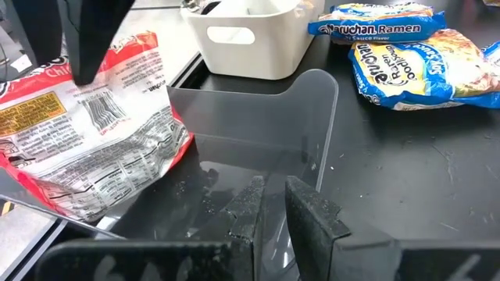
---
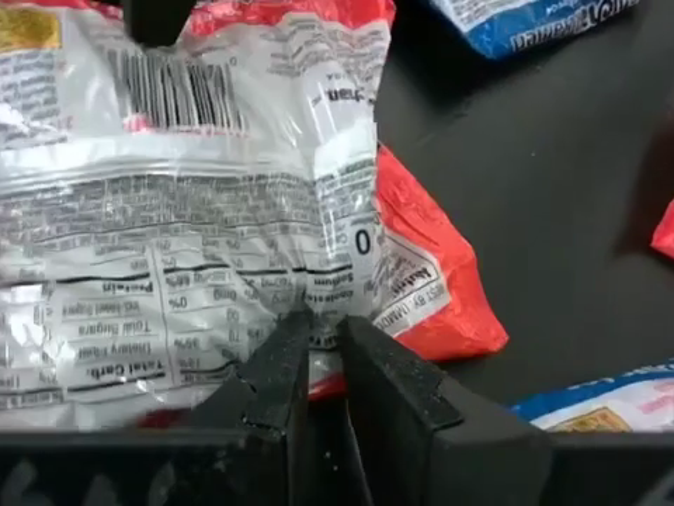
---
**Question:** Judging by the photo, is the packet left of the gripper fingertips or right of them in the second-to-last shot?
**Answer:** right

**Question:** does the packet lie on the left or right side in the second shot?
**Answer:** left

